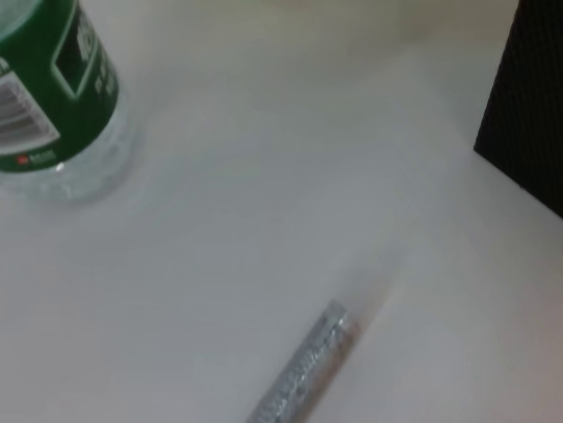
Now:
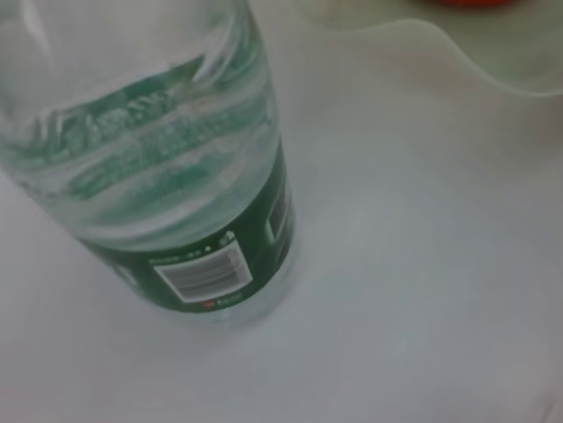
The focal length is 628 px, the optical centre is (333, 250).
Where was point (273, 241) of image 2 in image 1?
[73, 96]
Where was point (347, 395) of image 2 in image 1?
[169, 264]
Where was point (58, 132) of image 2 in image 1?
out of view
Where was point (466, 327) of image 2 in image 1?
[287, 208]
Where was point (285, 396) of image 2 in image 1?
[112, 264]
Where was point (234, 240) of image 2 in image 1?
[11, 71]
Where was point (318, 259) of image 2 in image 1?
[159, 150]
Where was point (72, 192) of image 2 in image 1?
out of view
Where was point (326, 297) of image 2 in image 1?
[162, 182]
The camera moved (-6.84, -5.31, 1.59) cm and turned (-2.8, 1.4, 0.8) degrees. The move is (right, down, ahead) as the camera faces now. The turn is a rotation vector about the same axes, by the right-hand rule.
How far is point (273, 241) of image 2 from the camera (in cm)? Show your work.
Same point in image 1: (73, 96)
Lens distortion: small
Corrected for the turn = (73, 96) rotated by (2.8, -1.4, -0.8) degrees = (49, 65)
Disparity in x = 49 - 273 = -224 px
Pixels from centre = 49 - 333 = -284 px
Depth = (focal length * move right - pixels from centre * move ahead) / disparity = (628 * (-6.84) - (-284) * 1.59) / (-224) = (-4295.52 - (-451.56)) / (-224) = -3843.96 / (-224) = 17.2 cm
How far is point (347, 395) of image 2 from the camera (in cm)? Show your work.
Same point in image 1: (169, 264)
Lens distortion: small
Corrected for the turn = (169, 264) rotated by (2.8, -1.4, -0.8) degrees = (152, 236)
Disparity in x = 152 - 347 = -195 px
Pixels from centre = 152 - 333 = -181 px
Depth = (focal length * move right - pixels from centre * move ahead) / disparity = (628 * (-6.84) - (-181) * 1.59) / (-195) = (-4295.52 - (-287.79)) / (-195) = -4007.73 / (-195) = 20.6 cm
